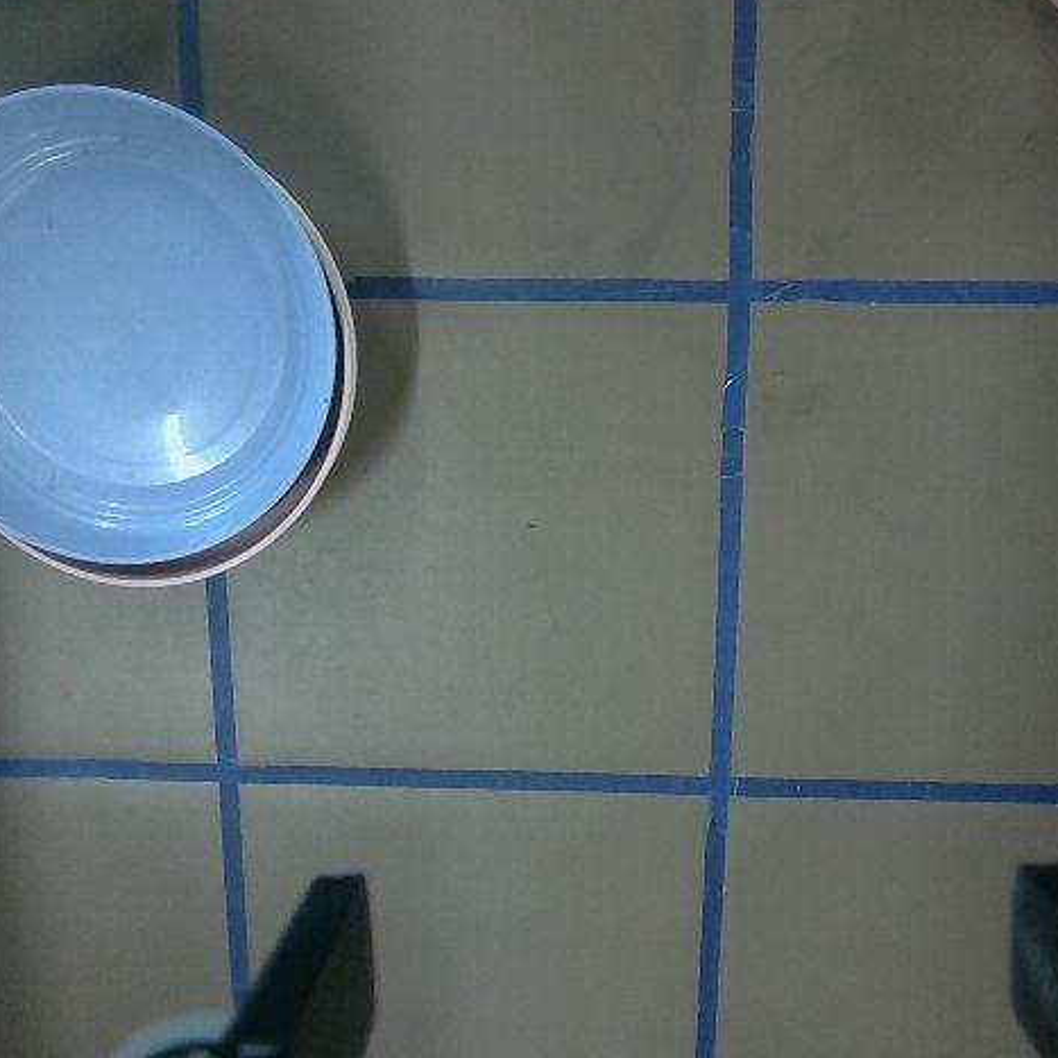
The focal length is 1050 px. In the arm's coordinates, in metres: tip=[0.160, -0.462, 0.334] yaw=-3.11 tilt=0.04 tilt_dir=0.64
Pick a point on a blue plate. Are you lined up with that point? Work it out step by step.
Blue plate: pixel (107, 327)
Spot straight below the gripper: (659, 550)
Offset right in the image ≈ -0.248 m
Offset up in the image ≈ 0.108 m
Image right, in the arm's axes = (cos(yaw), sin(yaw)) = (cos(-3.11), sin(-3.11)) = (-1.000, -0.032)
Image up, in the arm's axes = (-sin(yaw), cos(yaw)) = (0.032, -1.000)
Move = offset right × image right + offset up × image up = -0.248 × (-1.000, -0.032) + 0.108 × (0.032, -1.000) = (0.251, -0.100) m
Goal = tip + move = (0.160, -0.462) + (0.251, -0.100) = (0.411, -0.562) m
Length of the move = √(0.251² + (-0.100)²) = 0.270 m
Lined up (within 0.02 m)? 0.270 ≥ 0.02, so no
